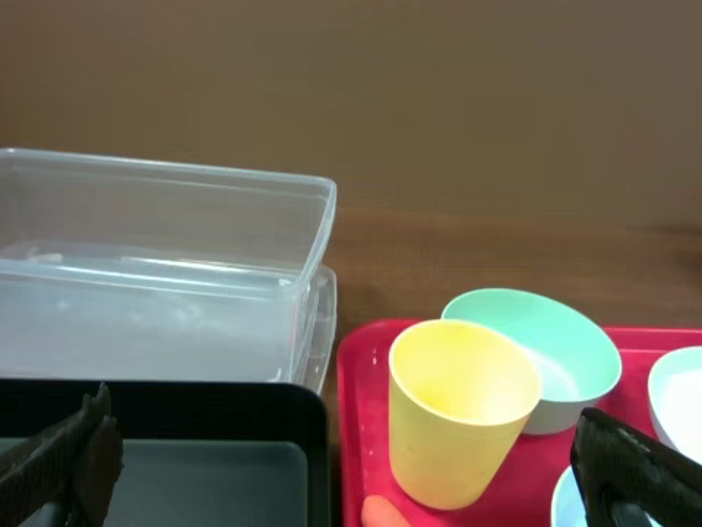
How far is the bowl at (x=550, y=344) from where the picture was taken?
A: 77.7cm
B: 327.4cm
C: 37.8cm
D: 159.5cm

C

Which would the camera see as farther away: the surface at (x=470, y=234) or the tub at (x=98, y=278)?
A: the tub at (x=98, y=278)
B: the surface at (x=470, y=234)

B

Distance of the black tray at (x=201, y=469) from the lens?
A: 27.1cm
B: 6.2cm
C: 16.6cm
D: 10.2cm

A

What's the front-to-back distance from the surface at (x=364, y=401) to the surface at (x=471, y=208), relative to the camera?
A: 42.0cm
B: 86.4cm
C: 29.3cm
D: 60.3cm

C

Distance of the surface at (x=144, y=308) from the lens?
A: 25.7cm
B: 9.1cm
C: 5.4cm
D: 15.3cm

A

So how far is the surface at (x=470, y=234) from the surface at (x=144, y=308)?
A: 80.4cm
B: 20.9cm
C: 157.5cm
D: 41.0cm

D

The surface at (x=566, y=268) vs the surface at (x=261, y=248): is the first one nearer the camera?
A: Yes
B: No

B

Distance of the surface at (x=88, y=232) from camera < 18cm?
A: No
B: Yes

A

